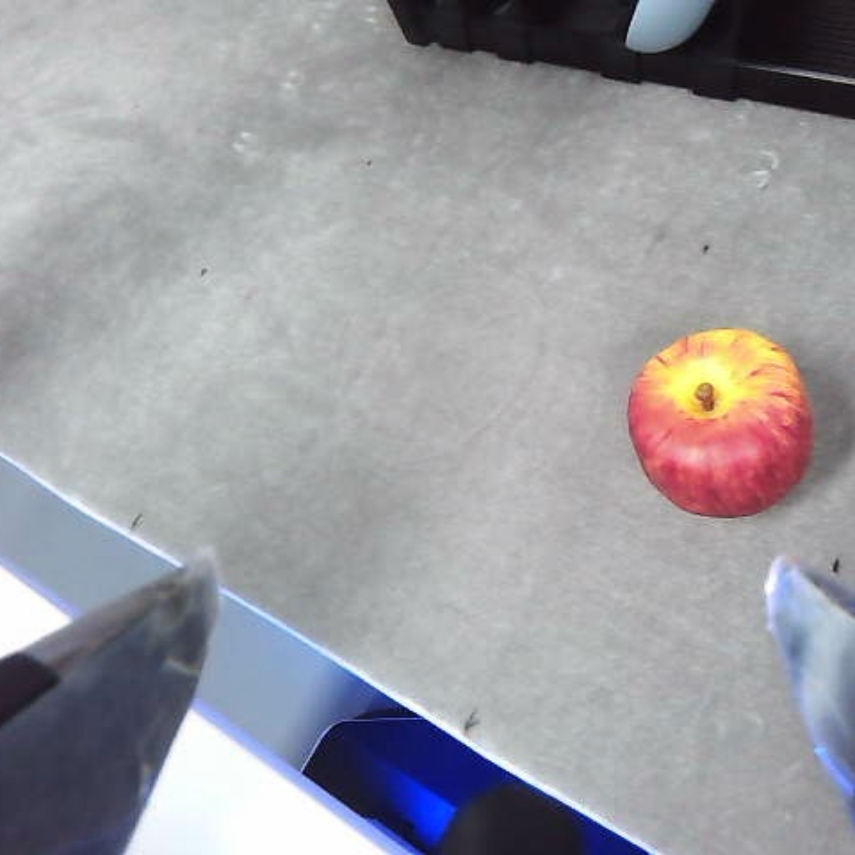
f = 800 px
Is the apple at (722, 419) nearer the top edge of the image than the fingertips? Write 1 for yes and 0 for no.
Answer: 1
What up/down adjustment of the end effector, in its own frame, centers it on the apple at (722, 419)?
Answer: 3.3 cm down
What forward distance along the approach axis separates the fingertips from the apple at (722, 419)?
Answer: 16.2 cm
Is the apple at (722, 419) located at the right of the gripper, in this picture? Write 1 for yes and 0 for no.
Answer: 1
